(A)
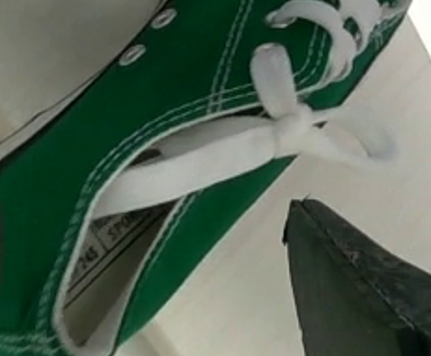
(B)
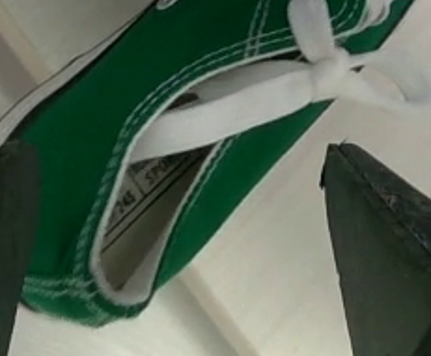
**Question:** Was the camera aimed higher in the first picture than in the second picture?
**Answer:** yes

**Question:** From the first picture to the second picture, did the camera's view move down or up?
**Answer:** down

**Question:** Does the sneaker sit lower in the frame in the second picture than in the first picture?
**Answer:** no

